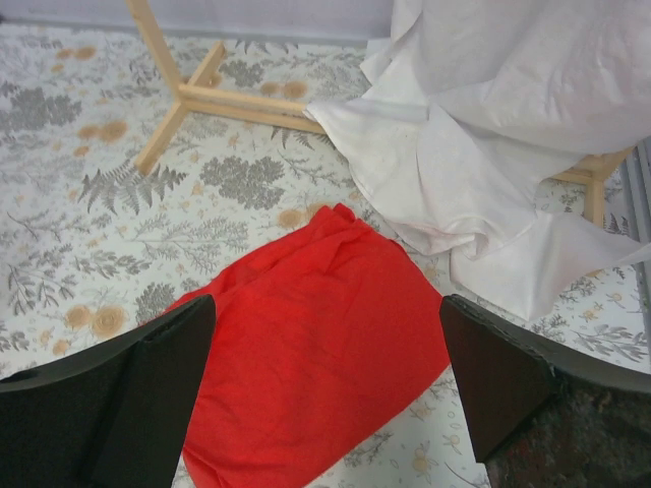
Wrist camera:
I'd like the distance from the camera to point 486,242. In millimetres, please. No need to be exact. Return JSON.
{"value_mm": 473}
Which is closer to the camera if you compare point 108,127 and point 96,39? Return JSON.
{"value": "point 108,127"}
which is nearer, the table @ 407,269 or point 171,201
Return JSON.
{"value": "table @ 407,269"}
